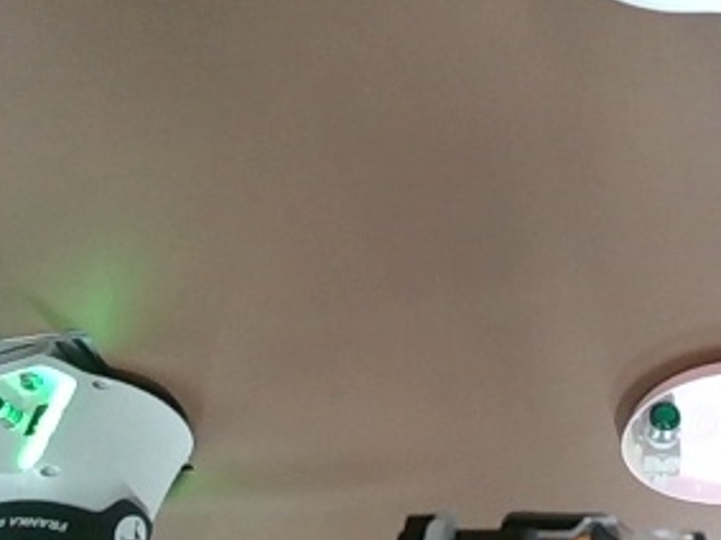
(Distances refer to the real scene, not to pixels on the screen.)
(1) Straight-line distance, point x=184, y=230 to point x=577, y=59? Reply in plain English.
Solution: That's roughly 28.4 centimetres.
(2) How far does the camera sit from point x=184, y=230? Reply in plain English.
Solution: Roughly 67.7 centimetres from the viewpoint.
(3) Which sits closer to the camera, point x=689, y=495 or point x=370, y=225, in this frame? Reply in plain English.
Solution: Should be point x=370, y=225.
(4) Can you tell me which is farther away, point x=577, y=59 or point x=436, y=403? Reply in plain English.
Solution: Point x=436, y=403 is further.
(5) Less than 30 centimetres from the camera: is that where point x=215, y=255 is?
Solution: No.
